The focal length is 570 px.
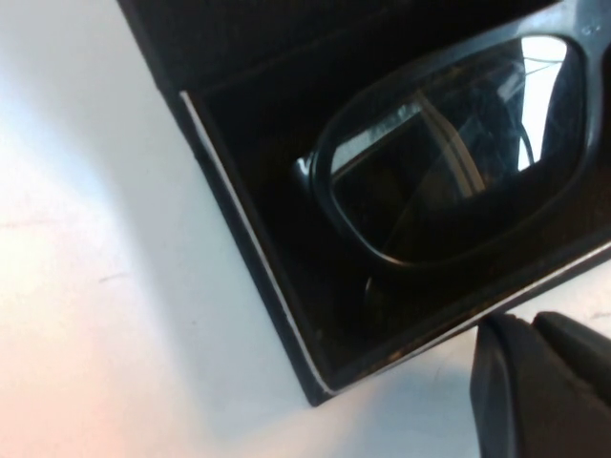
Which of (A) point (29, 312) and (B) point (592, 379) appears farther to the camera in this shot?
(A) point (29, 312)

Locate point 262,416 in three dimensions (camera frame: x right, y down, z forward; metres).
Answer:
(-0.009, 0.042, 0.135)

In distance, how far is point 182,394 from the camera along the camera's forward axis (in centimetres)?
13.7

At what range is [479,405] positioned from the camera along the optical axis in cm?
11.1

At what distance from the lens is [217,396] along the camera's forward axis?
136mm

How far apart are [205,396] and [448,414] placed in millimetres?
56

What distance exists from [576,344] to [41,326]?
117 mm

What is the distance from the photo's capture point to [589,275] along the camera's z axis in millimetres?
139

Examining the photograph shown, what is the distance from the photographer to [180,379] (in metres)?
0.137

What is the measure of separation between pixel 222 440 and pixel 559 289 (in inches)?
3.44

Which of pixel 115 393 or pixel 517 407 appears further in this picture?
pixel 115 393

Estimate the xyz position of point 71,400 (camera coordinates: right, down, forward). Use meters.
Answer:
(-0.054, 0.039, 0.137)

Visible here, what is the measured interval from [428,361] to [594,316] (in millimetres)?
40

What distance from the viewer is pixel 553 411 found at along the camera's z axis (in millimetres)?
77

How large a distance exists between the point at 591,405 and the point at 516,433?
14 mm

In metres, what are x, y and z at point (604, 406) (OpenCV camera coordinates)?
(0.041, 0.023, 0.079)

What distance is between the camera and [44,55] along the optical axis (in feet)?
0.528

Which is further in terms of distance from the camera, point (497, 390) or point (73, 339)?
point (73, 339)

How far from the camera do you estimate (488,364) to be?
0.342ft

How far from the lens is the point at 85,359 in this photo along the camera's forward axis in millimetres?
139
